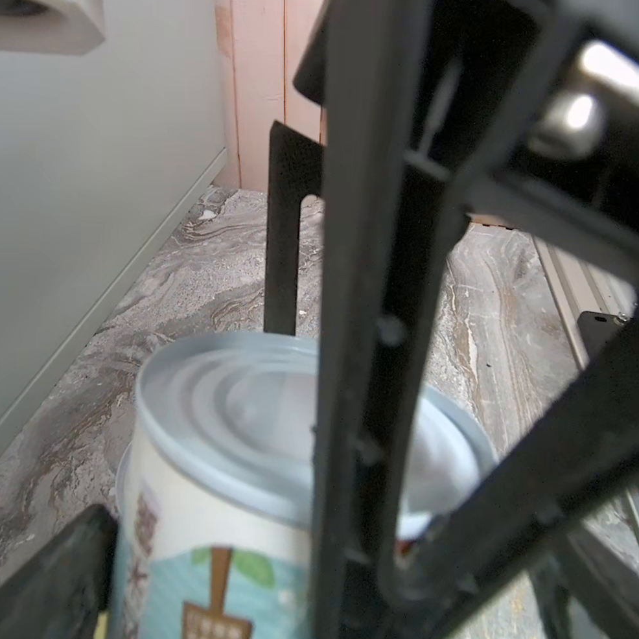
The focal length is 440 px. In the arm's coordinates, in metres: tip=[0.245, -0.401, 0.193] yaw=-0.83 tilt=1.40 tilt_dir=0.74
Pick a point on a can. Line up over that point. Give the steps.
Can: at (215, 472)
Where the gripper would land: (313, 524)
Offset right in the picture ~ -0.015 m
Offset up in the picture ~ -0.009 m, after correcting for the viewing angle (in raw pixels, the point is above the landing spot)
Picture right, in the arm's axes = (cos(yaw), sin(yaw)) = (cos(-0.83), sin(-0.83)) = (0.675, -0.738)
Picture up, in the arm's axes = (-sin(yaw), cos(yaw)) = (0.738, 0.675)
Move = offset right * picture right + offset up * picture up = -0.015 * (0.675, -0.738) + (-0.009) * (0.738, 0.675) = (-0.017, 0.005) m
Target = tip + move = (0.245, -0.401) + (-0.017, 0.005) = (0.228, -0.396) m
Distance to move = sqrt((-0.017)**2 + 0.005**2) = 0.018 m
Lined up to begin with (within 0.02 m)? 0.018 < 0.02, so yes
